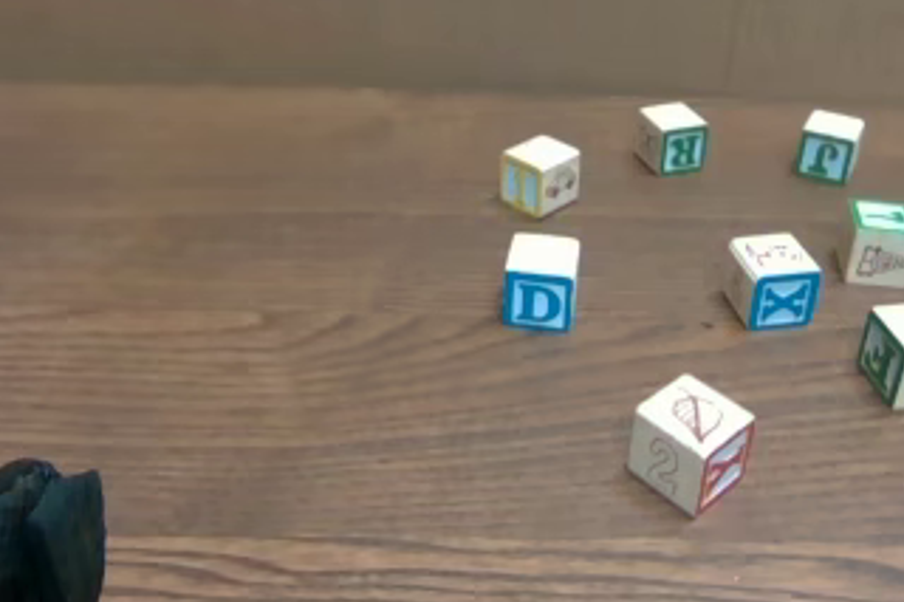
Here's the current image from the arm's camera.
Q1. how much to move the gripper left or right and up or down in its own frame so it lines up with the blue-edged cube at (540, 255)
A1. 0.3 inches to the right, 5.0 inches down

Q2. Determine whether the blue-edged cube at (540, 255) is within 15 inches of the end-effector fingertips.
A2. yes

